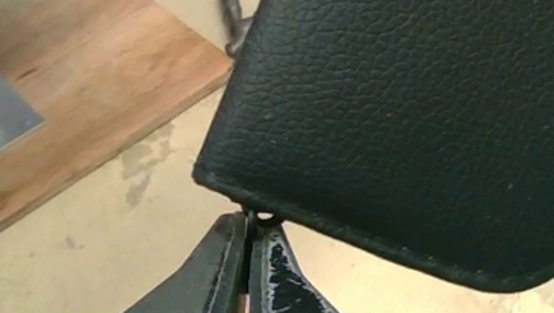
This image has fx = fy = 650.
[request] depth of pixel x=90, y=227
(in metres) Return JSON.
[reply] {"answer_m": 0.506}
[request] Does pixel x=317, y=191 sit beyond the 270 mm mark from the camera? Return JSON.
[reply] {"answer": false}
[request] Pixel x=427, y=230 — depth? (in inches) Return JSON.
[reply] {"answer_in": 5.0}
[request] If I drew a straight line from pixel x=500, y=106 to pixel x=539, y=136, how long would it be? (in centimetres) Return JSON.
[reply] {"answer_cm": 1.1}
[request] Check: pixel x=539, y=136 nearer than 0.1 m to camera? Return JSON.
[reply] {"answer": false}
